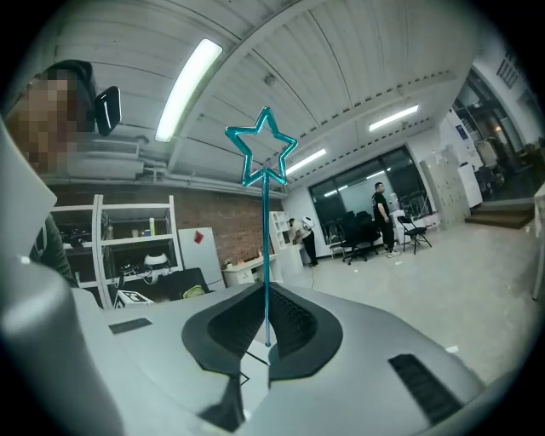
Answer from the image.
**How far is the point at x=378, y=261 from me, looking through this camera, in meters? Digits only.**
2.191

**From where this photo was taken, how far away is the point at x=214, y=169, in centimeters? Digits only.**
275.9

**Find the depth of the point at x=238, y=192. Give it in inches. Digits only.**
131.0

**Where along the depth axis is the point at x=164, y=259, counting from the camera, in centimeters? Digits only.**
138.4

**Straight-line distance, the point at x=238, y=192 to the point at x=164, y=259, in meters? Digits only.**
2.375

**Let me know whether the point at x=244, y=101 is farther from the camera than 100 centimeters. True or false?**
true

